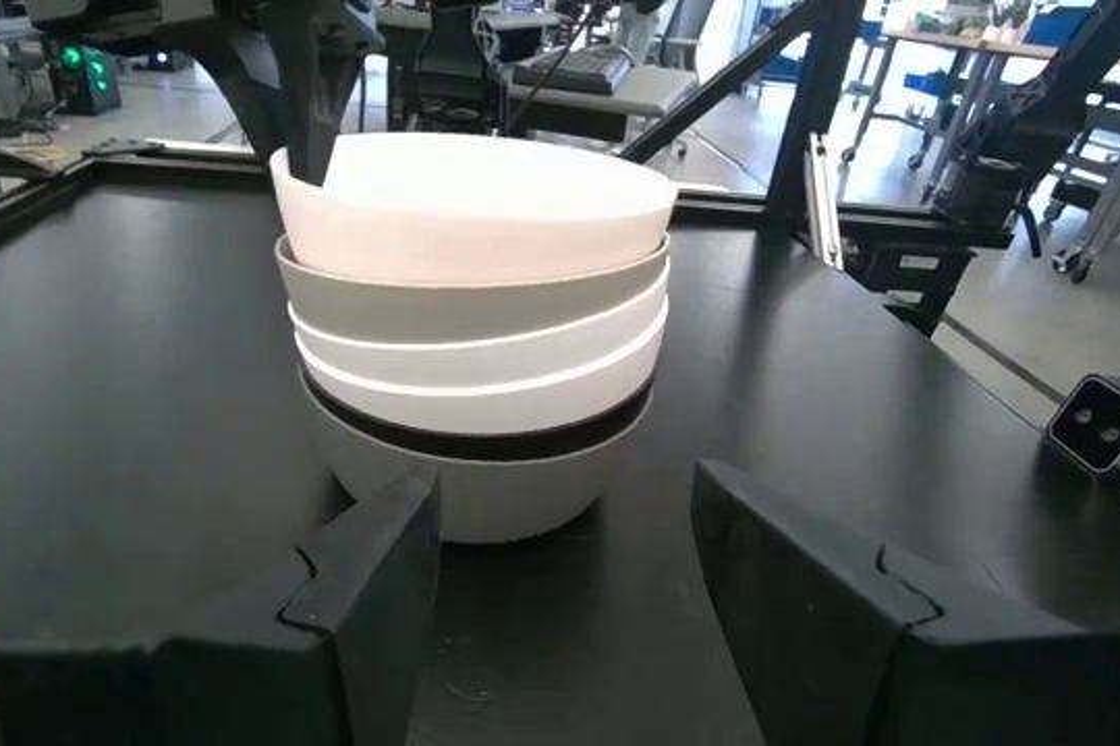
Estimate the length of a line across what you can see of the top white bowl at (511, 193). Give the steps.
Actual span ≈ 12.9 cm
Opposite edges: (281, 208), (670, 208)
Apparent span = 670 − 281 = 389 px
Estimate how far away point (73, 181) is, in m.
0.645
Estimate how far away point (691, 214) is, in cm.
74.7
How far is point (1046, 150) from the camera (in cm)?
70.2
